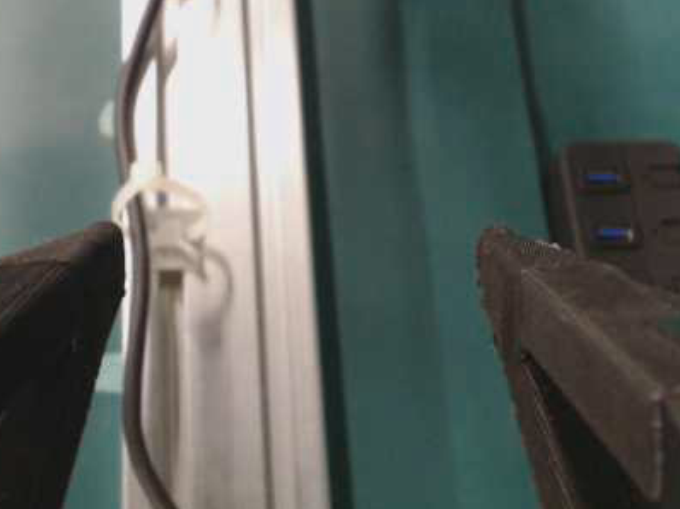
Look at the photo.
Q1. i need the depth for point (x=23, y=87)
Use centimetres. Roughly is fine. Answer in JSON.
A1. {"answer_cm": 41}

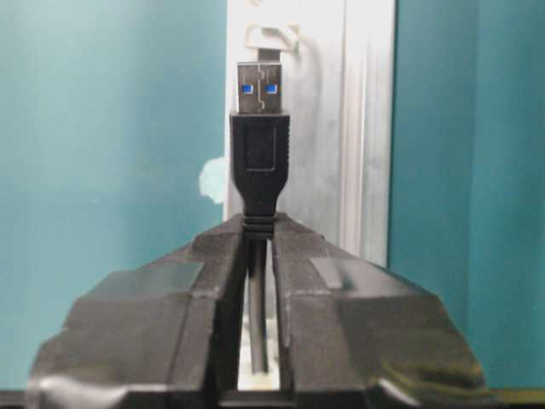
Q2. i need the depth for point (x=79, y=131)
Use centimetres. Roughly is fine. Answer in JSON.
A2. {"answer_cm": 22}

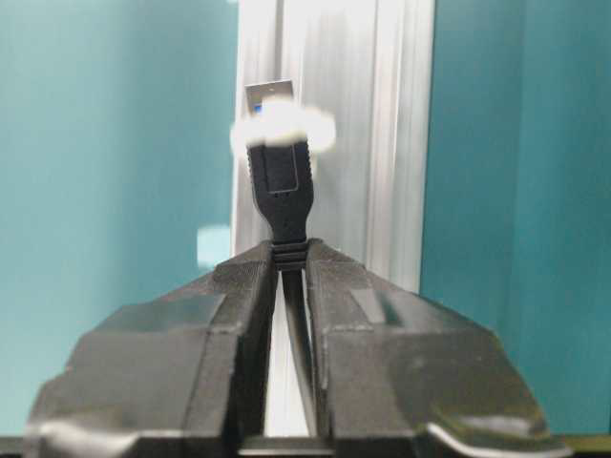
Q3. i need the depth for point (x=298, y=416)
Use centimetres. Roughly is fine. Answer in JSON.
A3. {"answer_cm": 20}

